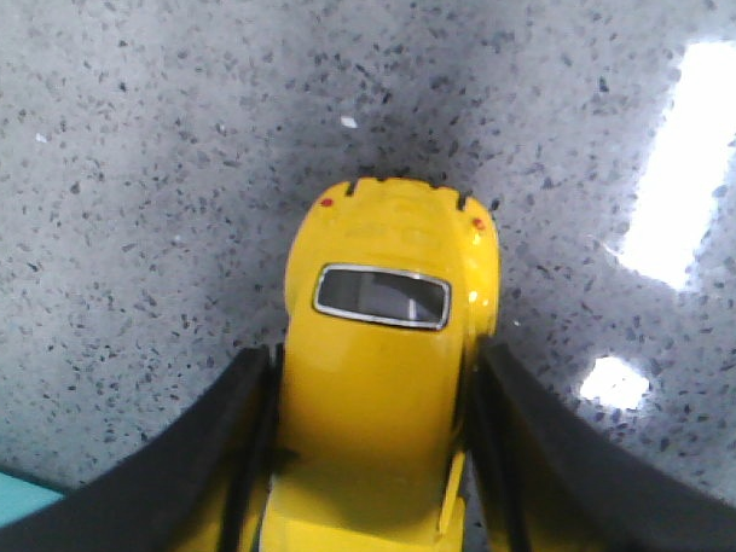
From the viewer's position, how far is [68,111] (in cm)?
15.8

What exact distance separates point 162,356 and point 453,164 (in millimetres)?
96

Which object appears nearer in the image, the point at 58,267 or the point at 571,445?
the point at 571,445

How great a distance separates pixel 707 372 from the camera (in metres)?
0.133

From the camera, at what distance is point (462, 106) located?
133mm

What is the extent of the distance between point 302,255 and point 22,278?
0.100 metres

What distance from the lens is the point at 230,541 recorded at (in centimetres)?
9.2

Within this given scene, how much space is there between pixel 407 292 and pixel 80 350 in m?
0.111

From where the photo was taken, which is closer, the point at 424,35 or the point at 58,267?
the point at 424,35

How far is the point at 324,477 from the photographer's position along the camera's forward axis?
0.113 meters

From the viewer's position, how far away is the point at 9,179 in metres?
0.167

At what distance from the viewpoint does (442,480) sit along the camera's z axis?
113 mm

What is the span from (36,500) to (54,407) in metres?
0.026

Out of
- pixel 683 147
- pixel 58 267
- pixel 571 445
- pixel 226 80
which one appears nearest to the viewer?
pixel 571 445

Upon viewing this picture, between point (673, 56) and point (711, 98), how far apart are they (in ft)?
0.038

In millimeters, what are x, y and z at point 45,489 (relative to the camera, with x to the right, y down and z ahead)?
(-97, 64, 183)

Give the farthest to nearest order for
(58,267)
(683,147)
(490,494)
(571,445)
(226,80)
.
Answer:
(58,267) → (226,80) → (683,147) → (490,494) → (571,445)

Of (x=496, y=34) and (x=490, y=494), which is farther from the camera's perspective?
(x=496, y=34)

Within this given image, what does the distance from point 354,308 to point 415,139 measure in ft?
0.155

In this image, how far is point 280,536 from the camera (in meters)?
0.118

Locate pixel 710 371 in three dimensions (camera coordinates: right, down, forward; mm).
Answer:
(76, 21, 132)

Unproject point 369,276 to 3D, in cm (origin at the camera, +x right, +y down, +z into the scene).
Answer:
(0.0, 0.0, 11.4)

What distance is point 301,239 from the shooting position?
125 millimetres
